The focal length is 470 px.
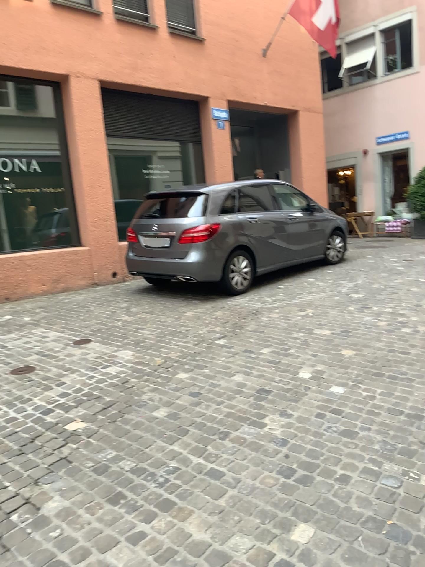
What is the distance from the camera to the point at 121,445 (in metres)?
2.68

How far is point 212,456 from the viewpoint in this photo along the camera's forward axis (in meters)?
2.53

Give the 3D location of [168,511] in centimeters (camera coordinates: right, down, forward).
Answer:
(-20, 106, 212)

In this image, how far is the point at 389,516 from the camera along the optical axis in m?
2.01

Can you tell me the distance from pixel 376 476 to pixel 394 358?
160 cm

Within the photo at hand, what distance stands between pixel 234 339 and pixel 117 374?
123 centimetres

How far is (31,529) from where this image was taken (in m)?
2.06

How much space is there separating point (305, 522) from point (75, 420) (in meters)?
1.60

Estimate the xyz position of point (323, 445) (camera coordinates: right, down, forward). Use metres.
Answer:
(0.61, 0.91, 2.56)

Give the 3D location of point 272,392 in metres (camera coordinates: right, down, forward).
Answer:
(0.42, 0.79, 3.25)

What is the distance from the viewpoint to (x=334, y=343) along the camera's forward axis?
4.15 meters

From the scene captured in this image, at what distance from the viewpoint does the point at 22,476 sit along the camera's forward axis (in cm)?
245

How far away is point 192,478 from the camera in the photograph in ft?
7.71

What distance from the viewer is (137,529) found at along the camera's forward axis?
2.03 meters

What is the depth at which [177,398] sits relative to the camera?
3244mm

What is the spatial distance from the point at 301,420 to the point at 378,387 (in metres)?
0.71
